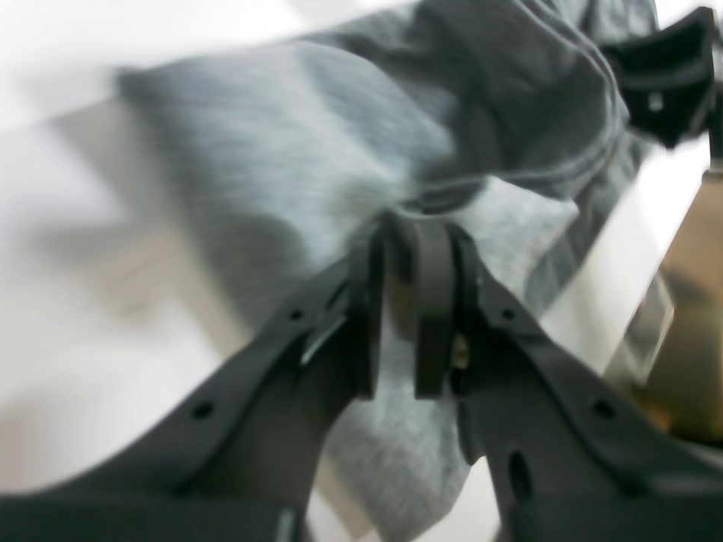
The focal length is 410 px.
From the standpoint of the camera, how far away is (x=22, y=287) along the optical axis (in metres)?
0.130

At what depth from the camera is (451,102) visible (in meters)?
0.211

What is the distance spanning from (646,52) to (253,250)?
0.282 meters

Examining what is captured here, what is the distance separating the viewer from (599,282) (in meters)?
0.288

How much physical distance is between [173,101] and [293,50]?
0.056 metres

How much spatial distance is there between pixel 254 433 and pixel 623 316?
0.328 metres

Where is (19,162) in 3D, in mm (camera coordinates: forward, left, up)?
(131, 99, 31)

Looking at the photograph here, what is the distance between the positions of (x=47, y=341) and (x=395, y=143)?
15.2 centimetres

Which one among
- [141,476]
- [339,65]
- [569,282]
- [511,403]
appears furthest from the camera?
[569,282]

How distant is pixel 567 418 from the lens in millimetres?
57

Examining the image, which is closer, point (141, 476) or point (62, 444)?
point (141, 476)

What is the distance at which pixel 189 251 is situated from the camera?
15.1 centimetres

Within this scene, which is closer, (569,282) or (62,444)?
(62,444)

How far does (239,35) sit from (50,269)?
10.6 cm

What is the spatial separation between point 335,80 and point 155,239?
0.336ft

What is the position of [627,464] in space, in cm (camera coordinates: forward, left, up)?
(4.8, -3.4, -2.5)

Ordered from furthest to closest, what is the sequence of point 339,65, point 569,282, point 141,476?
point 569,282
point 339,65
point 141,476

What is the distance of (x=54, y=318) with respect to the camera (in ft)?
0.435

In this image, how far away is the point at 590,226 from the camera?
28.0cm

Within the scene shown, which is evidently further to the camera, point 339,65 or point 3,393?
point 339,65

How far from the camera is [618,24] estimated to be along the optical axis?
0.292m

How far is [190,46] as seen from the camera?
155 mm

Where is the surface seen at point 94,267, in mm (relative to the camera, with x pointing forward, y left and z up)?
(138, 82, 1)
